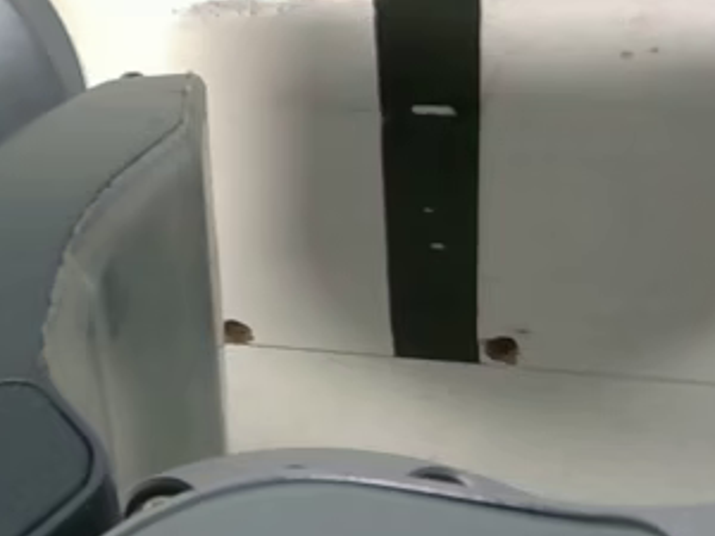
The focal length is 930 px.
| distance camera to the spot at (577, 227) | 21 cm |
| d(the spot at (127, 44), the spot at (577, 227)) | 10 cm |
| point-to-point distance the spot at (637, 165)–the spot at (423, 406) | 8 cm |
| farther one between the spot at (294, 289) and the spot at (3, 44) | the spot at (294, 289) |
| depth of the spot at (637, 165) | 19 cm |
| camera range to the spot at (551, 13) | 18 cm |
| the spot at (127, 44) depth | 19 cm |
